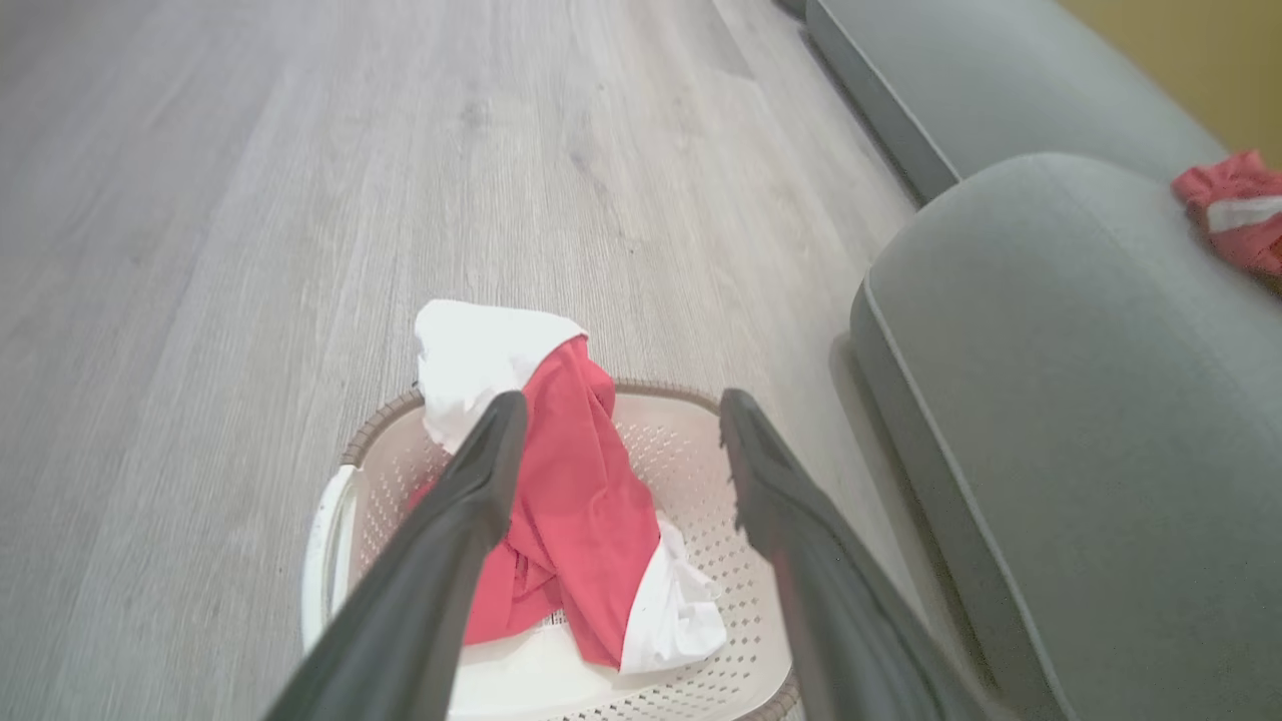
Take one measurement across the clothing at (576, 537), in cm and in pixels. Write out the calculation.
Physical size ≈ 29.1 cm
Opposite edges: (532, 311), (601, 665)
Apparent size = √((601 − 532)² + (665 − 311)²) = 361 px
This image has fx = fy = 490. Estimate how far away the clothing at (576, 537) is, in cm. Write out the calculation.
Distance from the camera = focal length × physical size ÷ apparent size = 490 × 29.1 ÷ 361 = 39.5 cm
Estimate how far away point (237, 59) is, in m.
0.67
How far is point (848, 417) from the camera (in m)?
0.66
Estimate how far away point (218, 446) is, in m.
0.41
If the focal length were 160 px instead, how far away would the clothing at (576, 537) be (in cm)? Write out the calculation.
Distance from the camera = focal length × physical size ÷ apparent size = 160 × 29.1 ÷ 361 = 12.9 cm
